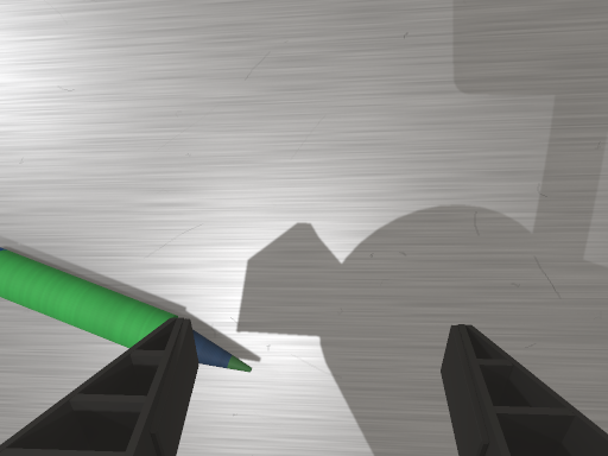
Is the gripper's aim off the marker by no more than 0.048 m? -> no
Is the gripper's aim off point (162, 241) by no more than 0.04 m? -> no
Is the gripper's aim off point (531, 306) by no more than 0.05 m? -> no
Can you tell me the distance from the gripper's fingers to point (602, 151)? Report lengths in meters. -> 0.144 m
